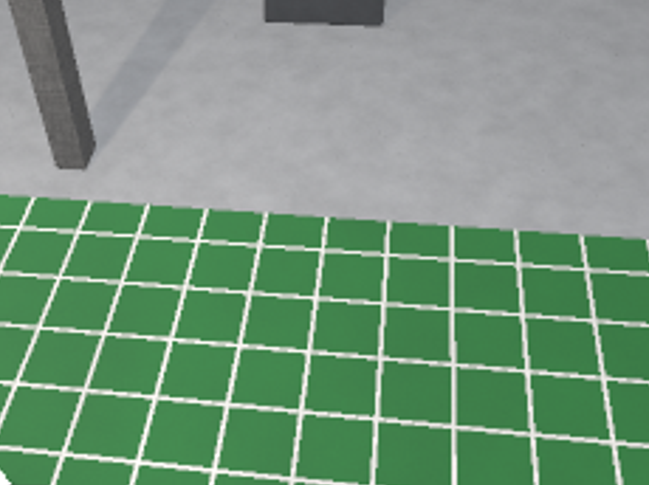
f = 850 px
From where the picture was taken, the spot at pixel (551, 294) is about 0.211 m away.
Going straight from the spot at pixel (71, 280) to the spot at pixel (227, 117) covers 1.534 m.
The distance separating the spot at pixel (419, 212) and the spot at pixel (218, 241) is roughly 1.319 m.
The depth at the spot at pixel (458, 370) is 0.195 m.
The Euclidean distance from the spot at pixel (551, 294) to the spot at pixel (458, 370) measures 0.034 m.
Measured from the camera, the spot at pixel (433, 159) is 1.628 m away.
